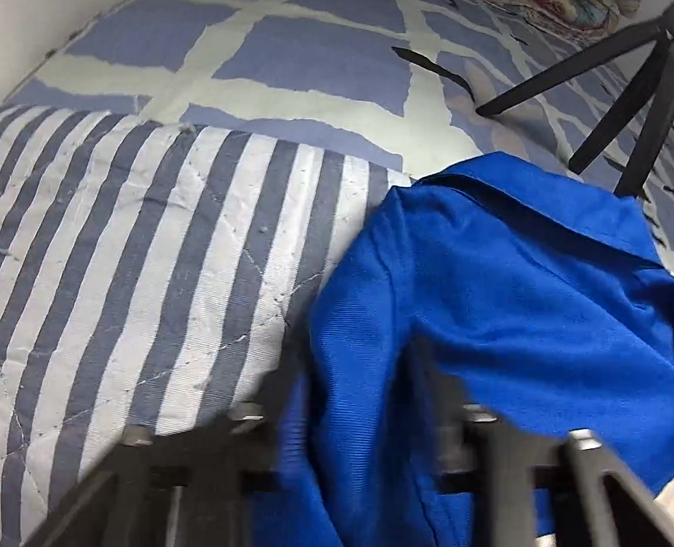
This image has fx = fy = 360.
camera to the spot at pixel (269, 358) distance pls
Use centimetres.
10.8
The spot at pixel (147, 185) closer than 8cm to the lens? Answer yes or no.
No.
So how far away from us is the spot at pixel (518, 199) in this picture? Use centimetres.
14.3
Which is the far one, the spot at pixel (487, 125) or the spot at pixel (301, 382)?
spot at pixel (487, 125)
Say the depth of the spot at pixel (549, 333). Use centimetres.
12.5
